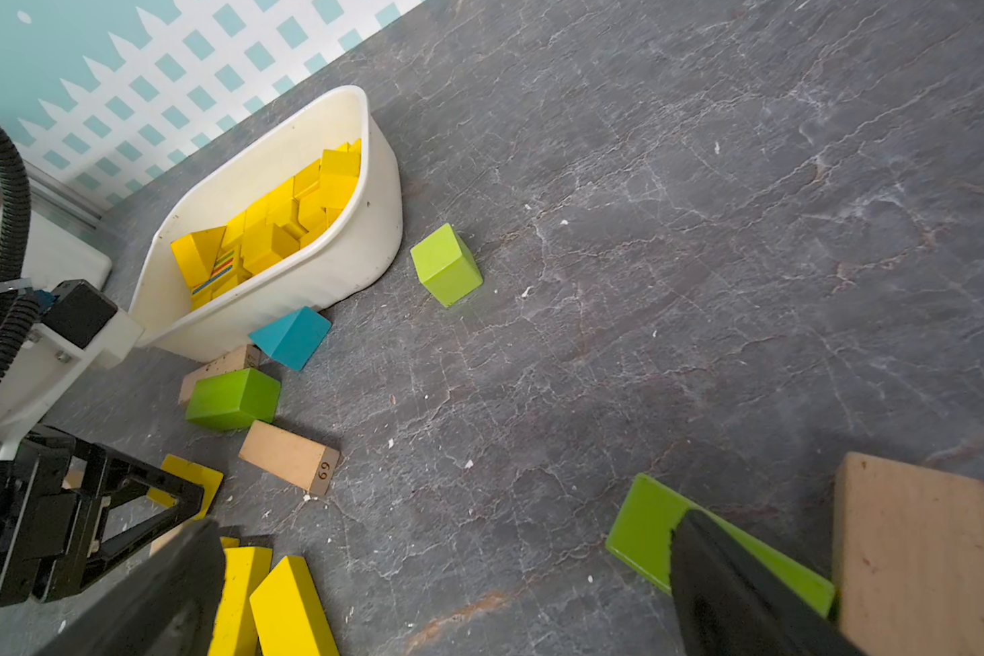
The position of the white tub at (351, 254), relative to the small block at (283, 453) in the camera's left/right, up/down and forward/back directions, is 3.9 cm right, 11.7 cm up and 1.6 cm forward.
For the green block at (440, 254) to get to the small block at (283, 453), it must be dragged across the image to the left.
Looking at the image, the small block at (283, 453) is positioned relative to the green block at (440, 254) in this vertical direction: down.
